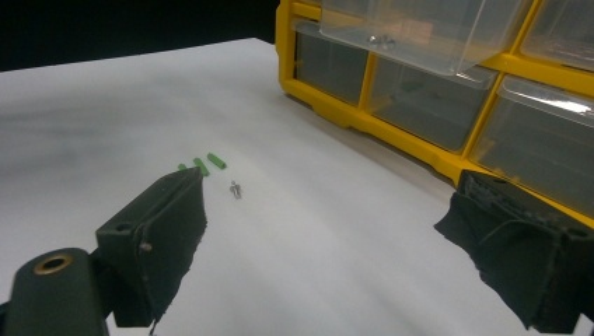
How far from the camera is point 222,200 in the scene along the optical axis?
0.25 m

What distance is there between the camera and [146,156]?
299 millimetres

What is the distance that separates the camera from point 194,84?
44.6 centimetres

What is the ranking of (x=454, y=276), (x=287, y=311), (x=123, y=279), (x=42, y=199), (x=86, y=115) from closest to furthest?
(x=123, y=279) → (x=287, y=311) → (x=454, y=276) → (x=42, y=199) → (x=86, y=115)

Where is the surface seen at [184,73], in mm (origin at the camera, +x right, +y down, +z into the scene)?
(-177, -149, 480)

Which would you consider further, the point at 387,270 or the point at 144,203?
the point at 387,270

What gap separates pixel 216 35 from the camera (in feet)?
2.04

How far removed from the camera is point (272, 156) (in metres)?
0.31

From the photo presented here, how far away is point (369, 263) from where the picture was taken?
21.2 centimetres

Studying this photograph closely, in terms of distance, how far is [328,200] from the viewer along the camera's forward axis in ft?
0.86

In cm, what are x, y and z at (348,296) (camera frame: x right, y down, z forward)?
(3.2, 8.1, 19.1)

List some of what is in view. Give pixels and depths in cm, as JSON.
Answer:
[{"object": "drawer", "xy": [412, 34], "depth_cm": 19.5}, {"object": "mat", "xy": [336, 231], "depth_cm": 23.4}, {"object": "tiny screw", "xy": [236, 189], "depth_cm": 26.5}]

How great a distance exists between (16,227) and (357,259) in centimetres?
24.9

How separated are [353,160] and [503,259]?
244mm

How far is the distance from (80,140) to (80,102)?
10.0 cm

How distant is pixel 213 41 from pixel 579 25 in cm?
58.2

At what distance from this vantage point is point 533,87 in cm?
21.5

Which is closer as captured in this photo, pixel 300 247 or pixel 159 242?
pixel 159 242
